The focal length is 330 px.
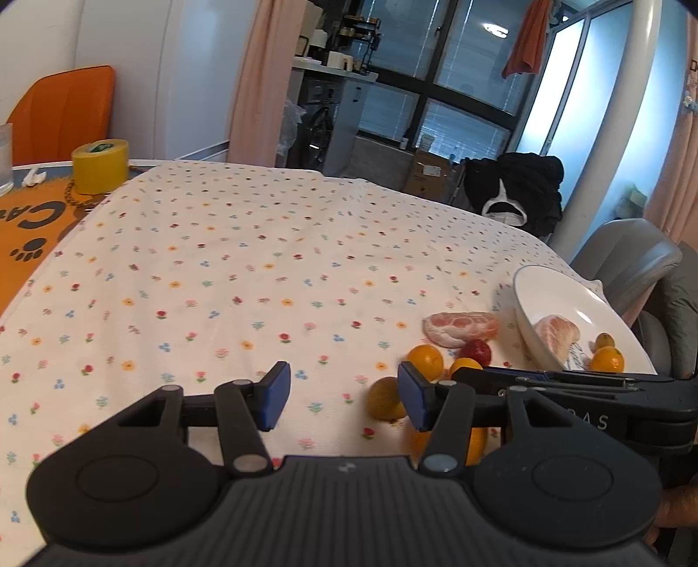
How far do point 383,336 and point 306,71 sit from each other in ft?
5.090

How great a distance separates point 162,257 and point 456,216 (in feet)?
1.379

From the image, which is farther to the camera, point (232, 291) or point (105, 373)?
point (232, 291)

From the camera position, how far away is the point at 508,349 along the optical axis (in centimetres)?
25.2

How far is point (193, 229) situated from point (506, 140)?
9.086 feet

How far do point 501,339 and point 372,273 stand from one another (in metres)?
0.131

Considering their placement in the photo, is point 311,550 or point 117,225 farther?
point 117,225

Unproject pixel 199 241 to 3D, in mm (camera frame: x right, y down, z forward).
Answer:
(-129, -44, 265)

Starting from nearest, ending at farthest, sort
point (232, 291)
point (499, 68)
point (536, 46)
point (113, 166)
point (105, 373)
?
point (105, 373), point (232, 291), point (113, 166), point (536, 46), point (499, 68)

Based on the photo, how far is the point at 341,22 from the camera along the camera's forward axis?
1981 mm

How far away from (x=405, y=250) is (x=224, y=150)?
95.3 centimetres

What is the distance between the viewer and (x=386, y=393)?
0.556ft

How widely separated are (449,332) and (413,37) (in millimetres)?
2856

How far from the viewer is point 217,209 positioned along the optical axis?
0.315 meters

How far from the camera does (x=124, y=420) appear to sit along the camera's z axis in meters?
0.068

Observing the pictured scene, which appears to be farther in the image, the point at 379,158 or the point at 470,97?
the point at 379,158

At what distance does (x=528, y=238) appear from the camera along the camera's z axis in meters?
0.512

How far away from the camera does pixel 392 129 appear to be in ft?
8.355

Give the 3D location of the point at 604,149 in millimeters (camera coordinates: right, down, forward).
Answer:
(1022, -559, 877)

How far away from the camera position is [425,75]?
2.196 meters

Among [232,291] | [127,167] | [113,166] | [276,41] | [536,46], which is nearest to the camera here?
[232,291]

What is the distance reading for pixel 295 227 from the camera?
0.322 meters

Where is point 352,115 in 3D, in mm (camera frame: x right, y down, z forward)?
(56, -1330, 2202)
